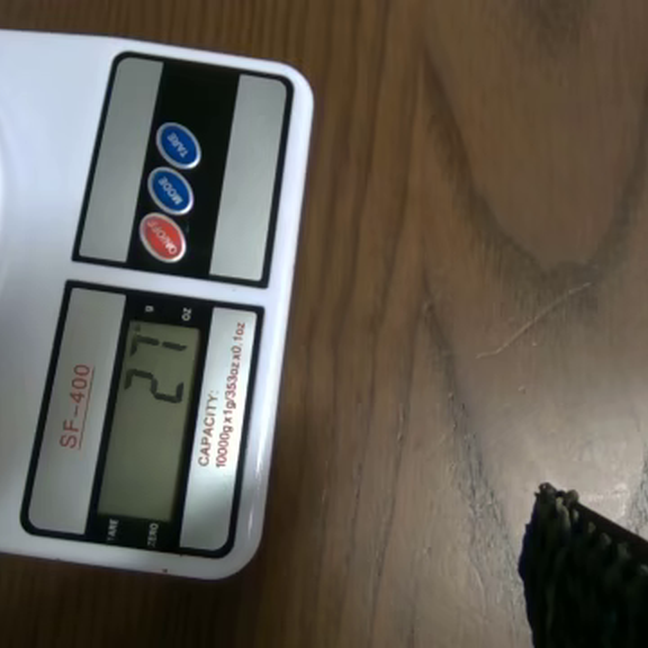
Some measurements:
Query: Where should a robot be, right or left of the scale near column 54, row 384, to pull it away from the side edge of the picture it's nearest?
Result: right
Query: If this photo were flipped horizontally, which side would the scale near column 54, row 384 be on, right or left?
Result: right
